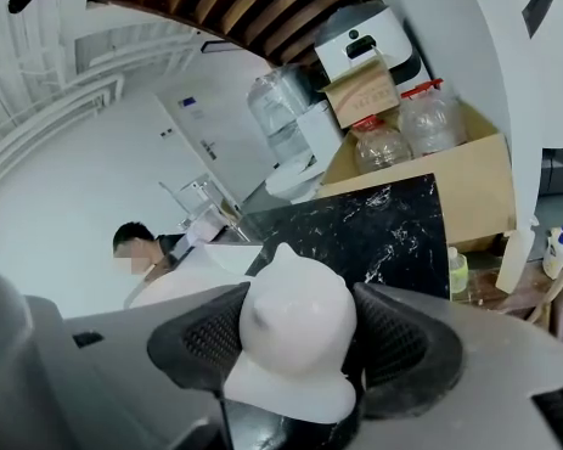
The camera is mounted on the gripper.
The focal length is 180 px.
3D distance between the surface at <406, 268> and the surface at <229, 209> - 47 centimetres
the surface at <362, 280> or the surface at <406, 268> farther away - The surface at <362, 280>
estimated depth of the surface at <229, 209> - 53 centimetres
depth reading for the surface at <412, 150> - 64 centimetres
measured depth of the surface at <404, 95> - 53 centimetres
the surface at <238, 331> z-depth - 11 centimetres
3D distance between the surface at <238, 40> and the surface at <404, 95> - 185 centimetres
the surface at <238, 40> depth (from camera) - 132 centimetres
